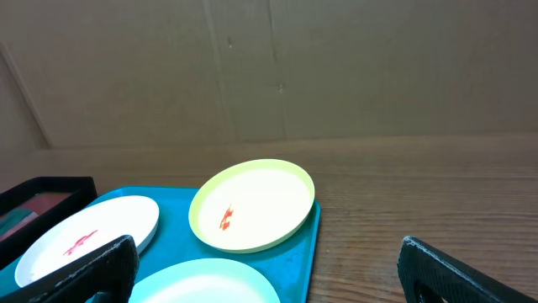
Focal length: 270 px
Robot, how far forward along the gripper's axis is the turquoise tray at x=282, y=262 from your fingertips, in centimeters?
16.4 cm.
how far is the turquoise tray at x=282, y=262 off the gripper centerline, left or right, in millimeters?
18 mm to the right.
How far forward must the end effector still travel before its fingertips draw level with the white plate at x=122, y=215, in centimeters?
29.2 cm.
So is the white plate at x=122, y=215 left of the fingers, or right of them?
Left.
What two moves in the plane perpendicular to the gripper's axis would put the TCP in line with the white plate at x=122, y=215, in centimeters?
24.2 cm to the left and 21.5 cm down.
